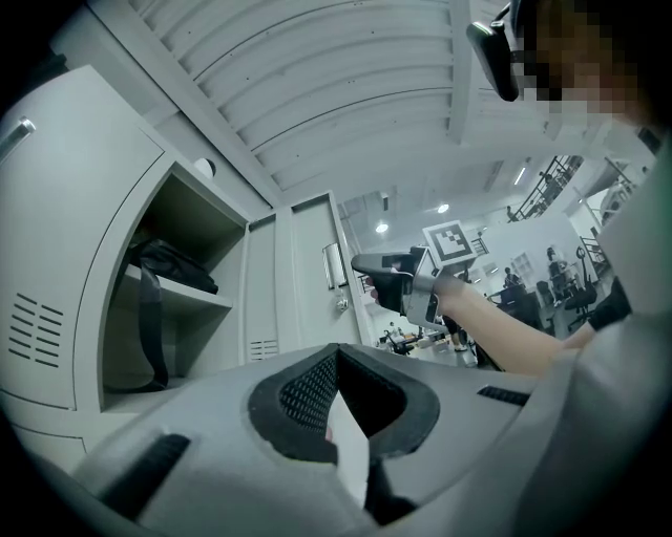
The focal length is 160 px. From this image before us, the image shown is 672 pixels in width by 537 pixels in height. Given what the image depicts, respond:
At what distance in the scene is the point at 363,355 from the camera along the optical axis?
8.9 centimetres

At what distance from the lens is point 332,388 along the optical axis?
89mm

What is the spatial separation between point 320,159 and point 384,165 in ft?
1.911

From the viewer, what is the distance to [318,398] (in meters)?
0.076

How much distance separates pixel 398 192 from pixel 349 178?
3.244 metres

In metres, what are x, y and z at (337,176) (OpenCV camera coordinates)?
(0.010, -0.815, 1.337)

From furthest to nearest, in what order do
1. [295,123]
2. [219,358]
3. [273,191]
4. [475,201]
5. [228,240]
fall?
[475,201] > [273,191] > [295,123] > [228,240] > [219,358]

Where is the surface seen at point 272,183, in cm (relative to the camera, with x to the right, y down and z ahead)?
(-59.4, -77.1, 132.0)

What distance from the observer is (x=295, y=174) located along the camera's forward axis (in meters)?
1.352

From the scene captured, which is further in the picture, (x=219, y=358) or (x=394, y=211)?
(x=394, y=211)

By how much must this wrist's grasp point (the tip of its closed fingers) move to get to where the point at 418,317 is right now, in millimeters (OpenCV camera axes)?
(107, 19, 92)

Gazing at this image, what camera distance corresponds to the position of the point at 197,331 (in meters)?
0.350

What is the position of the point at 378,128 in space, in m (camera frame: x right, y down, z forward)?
(0.352, -1.153, 1.060)

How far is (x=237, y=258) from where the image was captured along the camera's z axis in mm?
402

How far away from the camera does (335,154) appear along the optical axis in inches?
48.59

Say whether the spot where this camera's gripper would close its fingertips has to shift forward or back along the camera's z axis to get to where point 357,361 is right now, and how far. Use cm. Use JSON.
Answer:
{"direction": "back", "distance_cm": 2.7}

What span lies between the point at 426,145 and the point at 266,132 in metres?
1.405

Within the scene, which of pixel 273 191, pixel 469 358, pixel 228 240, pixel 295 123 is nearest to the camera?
pixel 228 240

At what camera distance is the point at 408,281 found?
230 millimetres

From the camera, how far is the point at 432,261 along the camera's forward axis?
19.5 centimetres

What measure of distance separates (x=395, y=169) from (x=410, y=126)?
0.417 m

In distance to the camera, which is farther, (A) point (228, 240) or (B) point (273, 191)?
(B) point (273, 191)

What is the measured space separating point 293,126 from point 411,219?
481.5cm

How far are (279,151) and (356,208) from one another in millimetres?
3448

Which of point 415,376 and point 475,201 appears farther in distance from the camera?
point 475,201

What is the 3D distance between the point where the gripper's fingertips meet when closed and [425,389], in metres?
0.065

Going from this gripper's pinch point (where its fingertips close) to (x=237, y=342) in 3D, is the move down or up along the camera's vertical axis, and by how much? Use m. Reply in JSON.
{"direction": "down", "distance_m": 0.120}
